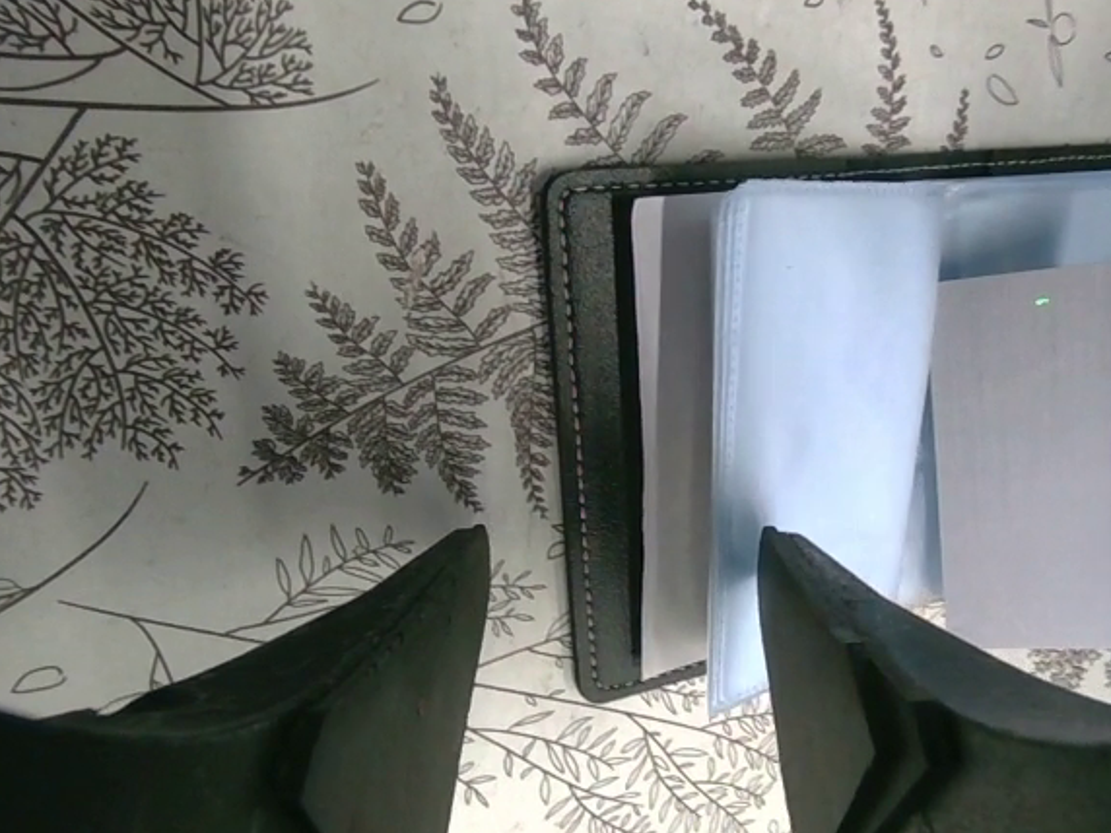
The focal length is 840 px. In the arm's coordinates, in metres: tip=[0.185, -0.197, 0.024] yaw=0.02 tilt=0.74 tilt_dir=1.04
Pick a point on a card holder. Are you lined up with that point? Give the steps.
Card holder: pixel (591, 195)
Spot straight below the gripper: (598, 527)
Error right in the picture ≈ -0.002 m
Error up in the picture ≈ 0.061 m
Picture right, in the arm's axes = (cos(yaw), sin(yaw)) = (cos(0.02), sin(0.02)) = (1.000, 0.020)
Picture up, in the arm's axes = (-sin(yaw), cos(yaw)) = (-0.020, 1.000)
Move = error right × picture right + error up × picture up = -0.002 × (1.000, 0.020) + 0.061 × (-0.020, 1.000) = (-0.003, 0.061) m
Goal = tip + move = (0.185, -0.197) + (-0.003, 0.061) = (0.182, -0.136) m
Distance to move = √((-0.003)² + 0.061²) = 0.061 m
Lined up (within 0.02 m)? 0.061 ≥ 0.02, so no
